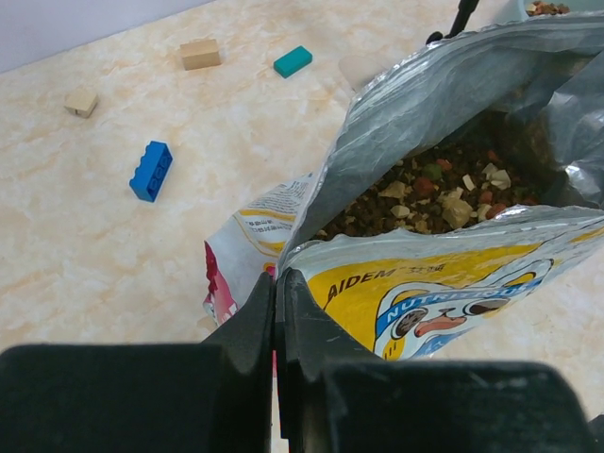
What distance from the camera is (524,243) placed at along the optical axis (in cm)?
16.4

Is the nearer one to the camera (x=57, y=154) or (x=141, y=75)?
(x=57, y=154)

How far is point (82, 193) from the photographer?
47.3 centimetres

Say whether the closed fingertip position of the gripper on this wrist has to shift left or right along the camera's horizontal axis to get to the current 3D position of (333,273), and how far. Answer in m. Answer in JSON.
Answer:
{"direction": "right", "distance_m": 0.020}

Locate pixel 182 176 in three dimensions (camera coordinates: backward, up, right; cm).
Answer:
(-48.7, 6.0, -14.5)

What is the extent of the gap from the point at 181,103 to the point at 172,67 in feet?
0.22

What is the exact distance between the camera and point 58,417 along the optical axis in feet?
0.10

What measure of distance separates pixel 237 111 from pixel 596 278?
45.8 centimetres

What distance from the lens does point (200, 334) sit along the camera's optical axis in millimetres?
409

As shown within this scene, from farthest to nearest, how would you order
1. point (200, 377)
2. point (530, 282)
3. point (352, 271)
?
point (530, 282), point (352, 271), point (200, 377)

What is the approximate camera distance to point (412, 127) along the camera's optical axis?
195 mm

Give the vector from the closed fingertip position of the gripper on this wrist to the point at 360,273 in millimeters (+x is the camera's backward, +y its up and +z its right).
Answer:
(-18, 0, 31)

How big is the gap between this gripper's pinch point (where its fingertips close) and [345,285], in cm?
3.6

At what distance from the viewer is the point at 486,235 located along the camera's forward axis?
151mm

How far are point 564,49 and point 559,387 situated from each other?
0.22 m

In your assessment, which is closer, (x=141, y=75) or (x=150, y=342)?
(x=150, y=342)

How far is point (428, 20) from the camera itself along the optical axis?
0.61m

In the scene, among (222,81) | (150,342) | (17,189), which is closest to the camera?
(150,342)

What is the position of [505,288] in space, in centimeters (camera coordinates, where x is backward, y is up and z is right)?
(-21.7, -3.2, 10.6)

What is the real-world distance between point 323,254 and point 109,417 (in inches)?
4.62

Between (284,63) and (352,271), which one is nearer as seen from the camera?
(352,271)

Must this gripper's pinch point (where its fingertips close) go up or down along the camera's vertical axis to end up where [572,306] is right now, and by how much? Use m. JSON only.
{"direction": "down", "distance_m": 0.064}

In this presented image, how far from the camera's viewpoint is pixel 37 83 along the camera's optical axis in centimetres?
54.4

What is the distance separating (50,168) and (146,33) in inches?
9.88

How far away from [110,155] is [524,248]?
475 mm

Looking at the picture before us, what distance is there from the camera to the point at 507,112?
23.9 centimetres

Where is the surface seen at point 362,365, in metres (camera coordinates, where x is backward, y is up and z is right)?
(-0.034, -0.012, 0.005)
